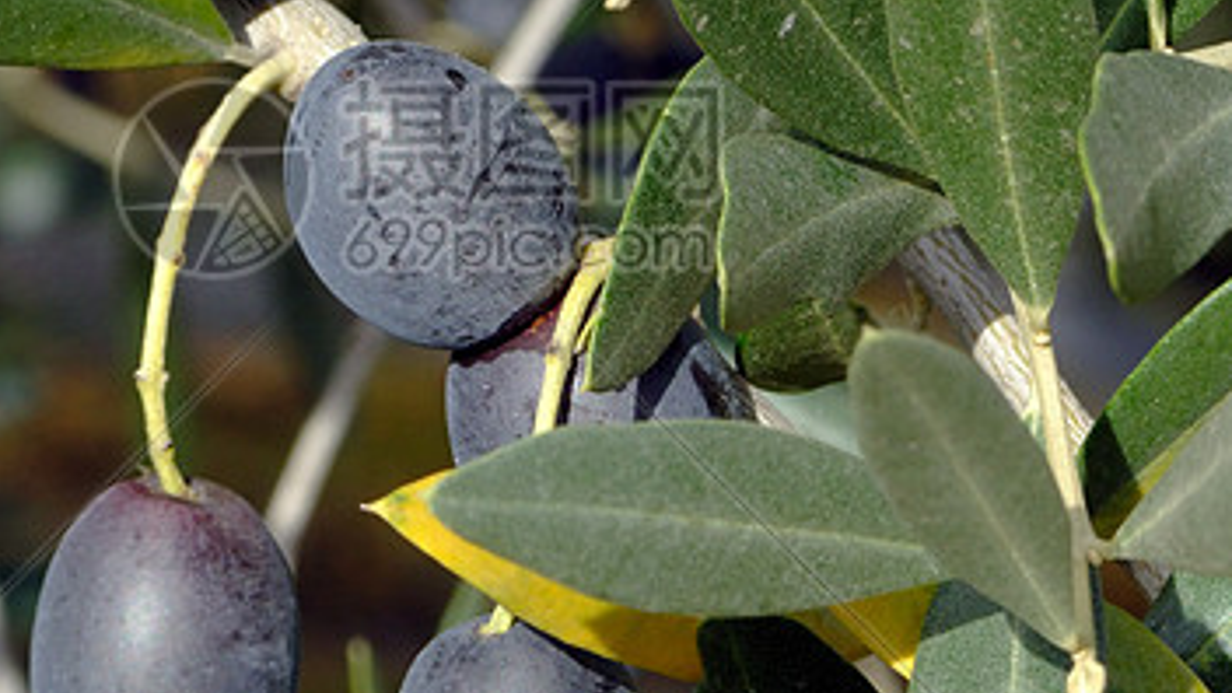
the olive fruit stem at 176,260 range from camera: 22 cm
object length the olive fruit stem at 176,260: 3 cm
